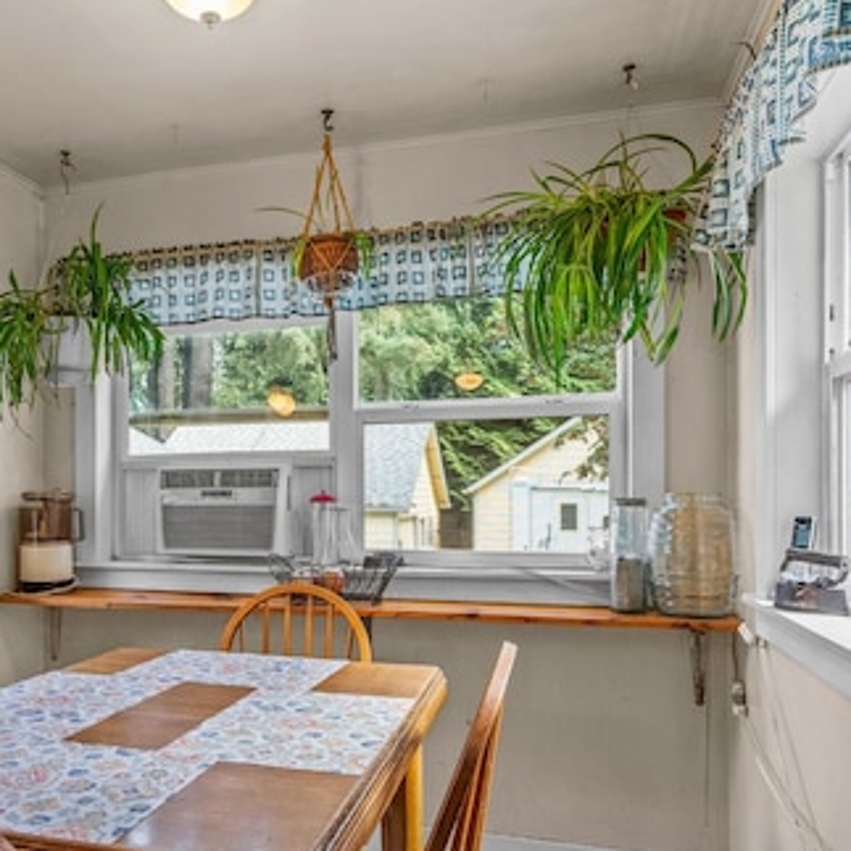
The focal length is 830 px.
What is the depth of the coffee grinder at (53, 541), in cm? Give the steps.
Edges: (48, 491), (48, 590)
Real size ≈ 35.7 cm
Size in pixels = 590 - 491 = 99 px
Distance from the camera = focal length · real size / size in pixels = 830 · 35.7 / 99 = 299.3 cm
